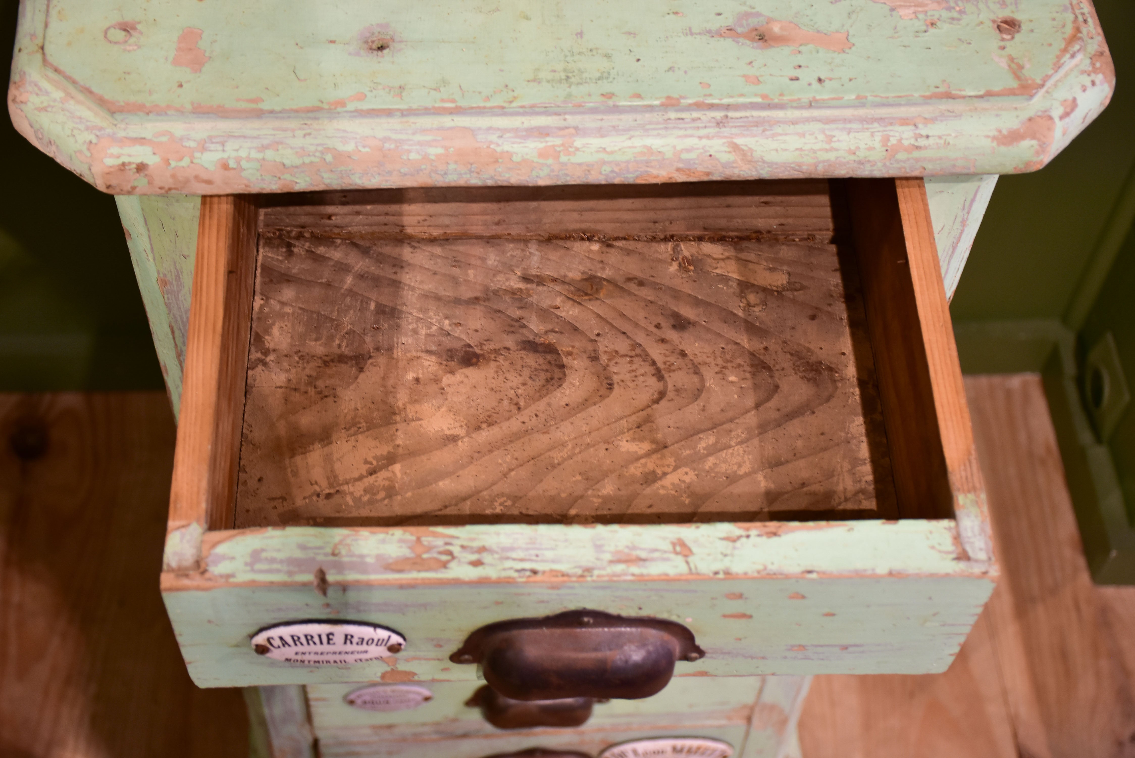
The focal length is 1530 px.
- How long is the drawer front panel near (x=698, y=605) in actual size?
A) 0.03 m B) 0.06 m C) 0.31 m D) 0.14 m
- C
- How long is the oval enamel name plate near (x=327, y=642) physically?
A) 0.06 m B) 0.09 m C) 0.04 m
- A
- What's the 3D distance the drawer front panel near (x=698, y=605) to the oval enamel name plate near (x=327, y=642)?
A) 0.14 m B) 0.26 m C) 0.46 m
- A
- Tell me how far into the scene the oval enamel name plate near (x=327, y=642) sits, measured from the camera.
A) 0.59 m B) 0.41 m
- A
